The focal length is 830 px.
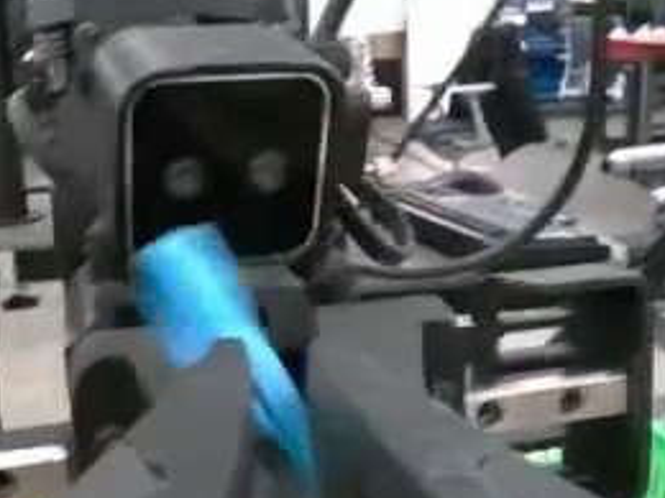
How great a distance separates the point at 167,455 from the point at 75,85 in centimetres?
17.4

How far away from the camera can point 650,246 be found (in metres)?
0.57

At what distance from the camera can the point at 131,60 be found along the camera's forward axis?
6.67 inches

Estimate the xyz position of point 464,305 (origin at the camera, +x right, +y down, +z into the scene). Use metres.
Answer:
(0.029, 0.013, 0.199)

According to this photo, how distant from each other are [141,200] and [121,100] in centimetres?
2.2

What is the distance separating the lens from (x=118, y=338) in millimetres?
141

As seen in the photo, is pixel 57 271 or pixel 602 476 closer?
pixel 602 476

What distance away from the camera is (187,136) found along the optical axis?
171 mm

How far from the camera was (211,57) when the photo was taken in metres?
0.17

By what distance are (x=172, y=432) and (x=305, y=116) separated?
11.3 centimetres

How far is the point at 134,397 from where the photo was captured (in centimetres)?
14.2

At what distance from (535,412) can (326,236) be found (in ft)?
0.20

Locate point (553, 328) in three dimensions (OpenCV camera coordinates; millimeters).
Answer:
(50, 18, 204)

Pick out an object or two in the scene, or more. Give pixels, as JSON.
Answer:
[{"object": "blue ring", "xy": [193, 287]}]

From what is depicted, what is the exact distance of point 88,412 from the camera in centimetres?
14.2

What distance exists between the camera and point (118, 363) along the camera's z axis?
0.14m
